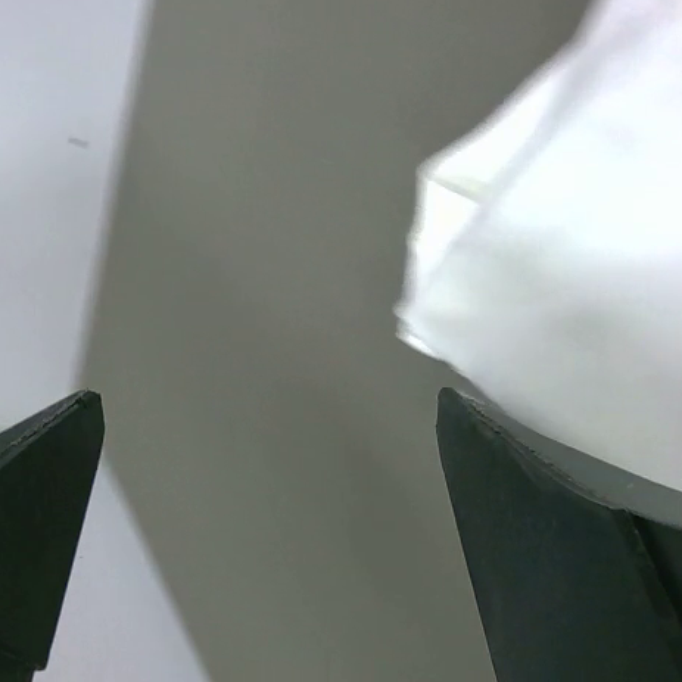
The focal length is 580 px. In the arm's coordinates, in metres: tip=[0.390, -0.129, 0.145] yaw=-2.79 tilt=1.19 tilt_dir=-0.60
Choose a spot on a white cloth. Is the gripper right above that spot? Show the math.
White cloth: at (569, 268)
Where the gripper would land: (525, 377)
Gap right in the image ≈ 0.025 m
Gap up in the image ≈ 0.038 m
Image right, in the arm's axes = (cos(yaw), sin(yaw)) = (cos(-2.79), sin(-2.79)) = (-0.939, -0.344)
Image up, in the arm's axes = (-sin(yaw), cos(yaw)) = (0.344, -0.939)
Move = gap right · image right + gap up · image up = 0.025 · (-0.939, -0.344) + 0.038 · (0.344, -0.939) = (-0.010, -0.044) m
Goal = tip + move = (0.390, -0.129) + (-0.010, -0.044) = (0.380, -0.173) m
Length of the move = √((-0.010)² + (-0.044)²) = 0.045 m
Lined up (within 0.02 m)? 0.045 ≥ 0.02, so no
